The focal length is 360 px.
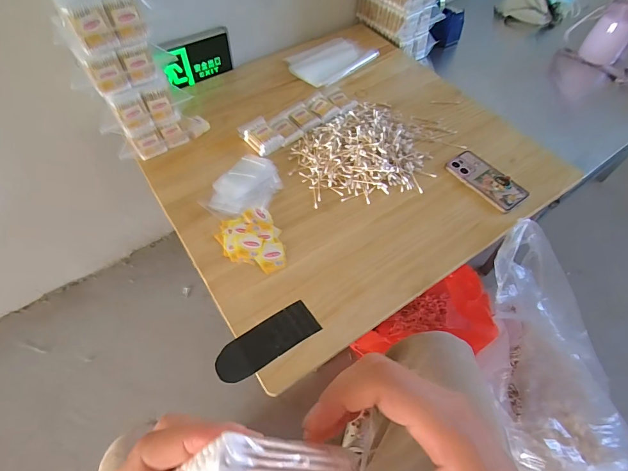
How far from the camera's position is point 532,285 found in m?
0.804

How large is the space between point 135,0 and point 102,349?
955 millimetres

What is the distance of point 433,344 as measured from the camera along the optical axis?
23.50 inches

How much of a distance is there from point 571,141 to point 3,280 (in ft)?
5.942

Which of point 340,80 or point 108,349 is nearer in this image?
point 340,80

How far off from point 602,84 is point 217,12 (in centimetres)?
110.9

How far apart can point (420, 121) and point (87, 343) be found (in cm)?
113.9

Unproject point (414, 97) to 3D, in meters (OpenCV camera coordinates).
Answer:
(0.252, -0.345, 0.906)

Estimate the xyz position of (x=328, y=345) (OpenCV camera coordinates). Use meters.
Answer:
(0.022, 0.171, 0.564)

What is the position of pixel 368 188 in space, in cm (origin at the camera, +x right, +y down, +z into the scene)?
(11.0, -9.5, 73.0)

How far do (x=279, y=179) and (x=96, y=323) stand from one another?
2.666 ft

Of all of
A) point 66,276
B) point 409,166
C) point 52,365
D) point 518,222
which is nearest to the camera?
point 518,222

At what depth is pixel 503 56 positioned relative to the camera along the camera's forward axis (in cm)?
127.8

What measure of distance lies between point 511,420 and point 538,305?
0.952ft

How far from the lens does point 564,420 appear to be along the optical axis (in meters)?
0.881

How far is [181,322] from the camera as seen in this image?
1136 millimetres

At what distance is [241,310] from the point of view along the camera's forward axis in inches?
23.66

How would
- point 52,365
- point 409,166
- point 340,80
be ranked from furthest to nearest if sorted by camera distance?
point 52,365
point 340,80
point 409,166

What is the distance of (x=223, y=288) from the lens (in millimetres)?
623

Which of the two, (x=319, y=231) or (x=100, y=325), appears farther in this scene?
(x=100, y=325)

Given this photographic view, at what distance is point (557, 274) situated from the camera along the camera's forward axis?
84.3cm

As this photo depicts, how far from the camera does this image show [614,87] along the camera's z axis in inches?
41.42

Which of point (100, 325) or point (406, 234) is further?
point (100, 325)
